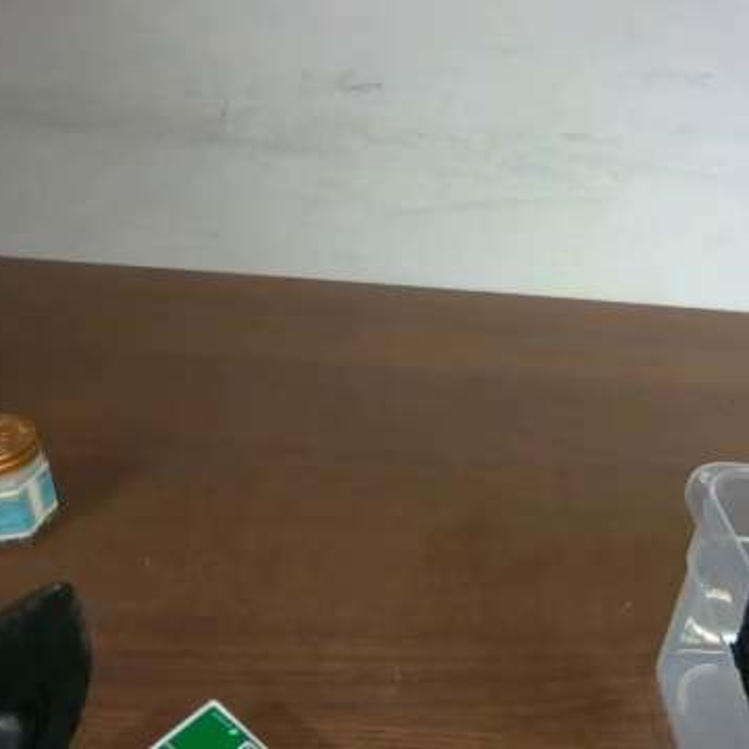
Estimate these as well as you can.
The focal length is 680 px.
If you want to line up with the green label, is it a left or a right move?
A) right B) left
B)
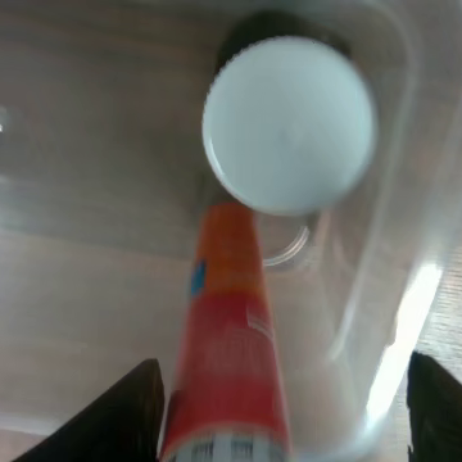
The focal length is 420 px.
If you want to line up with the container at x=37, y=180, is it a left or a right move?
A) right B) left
B)
